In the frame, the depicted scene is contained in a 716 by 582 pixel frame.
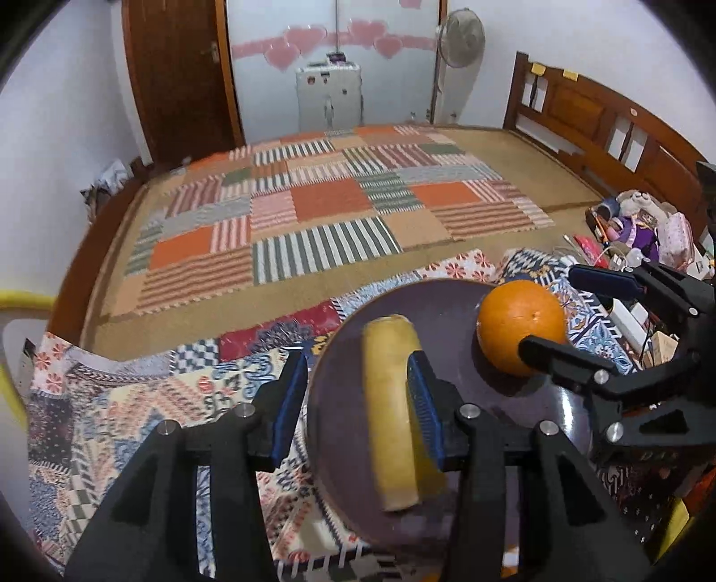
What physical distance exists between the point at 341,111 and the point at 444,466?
1665 millimetres

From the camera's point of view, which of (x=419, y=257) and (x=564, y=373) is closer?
(x=564, y=373)

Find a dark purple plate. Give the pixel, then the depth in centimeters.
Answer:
(447, 313), 19.5 centimeters

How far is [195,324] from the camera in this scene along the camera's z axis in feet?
1.390

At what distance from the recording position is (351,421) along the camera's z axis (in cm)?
14.8

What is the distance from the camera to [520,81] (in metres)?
0.987

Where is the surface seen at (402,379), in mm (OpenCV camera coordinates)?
(22, 46, 132)

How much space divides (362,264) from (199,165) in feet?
2.811

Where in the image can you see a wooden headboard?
(603, 134)

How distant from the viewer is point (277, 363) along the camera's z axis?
7.50 inches

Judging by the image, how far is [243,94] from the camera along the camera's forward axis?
4.451 feet

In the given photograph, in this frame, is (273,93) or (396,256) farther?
(273,93)

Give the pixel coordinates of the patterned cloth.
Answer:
(134, 425)

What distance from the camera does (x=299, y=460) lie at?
5.71 inches

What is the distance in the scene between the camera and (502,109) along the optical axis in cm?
124.9

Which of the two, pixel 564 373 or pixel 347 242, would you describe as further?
pixel 347 242

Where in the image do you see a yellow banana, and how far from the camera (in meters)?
(394, 403), 0.123 meters

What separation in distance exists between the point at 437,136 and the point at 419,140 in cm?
12.6

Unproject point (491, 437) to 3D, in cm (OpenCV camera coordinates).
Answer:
(3.7, 4.2, 6.3)

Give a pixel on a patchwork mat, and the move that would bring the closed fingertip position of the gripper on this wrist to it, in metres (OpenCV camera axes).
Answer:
(313, 215), offset (-0.108, -0.205, 0.485)

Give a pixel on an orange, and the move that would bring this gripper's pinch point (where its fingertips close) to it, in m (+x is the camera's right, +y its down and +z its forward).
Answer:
(519, 331), offset (0.094, -0.010, 0.011)

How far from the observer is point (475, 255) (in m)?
0.533

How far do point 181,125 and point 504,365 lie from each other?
2.697 m
